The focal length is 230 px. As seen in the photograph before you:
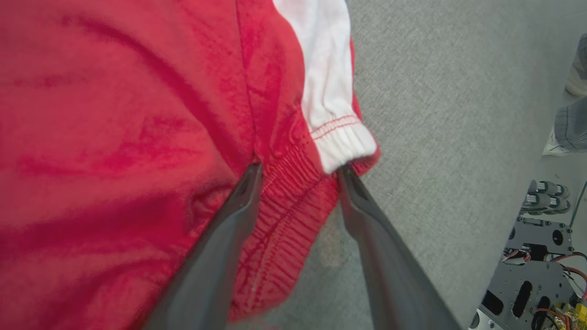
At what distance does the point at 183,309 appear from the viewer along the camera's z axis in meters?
0.052

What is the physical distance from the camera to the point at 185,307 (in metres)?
0.053

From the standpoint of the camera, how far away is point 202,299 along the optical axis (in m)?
0.055
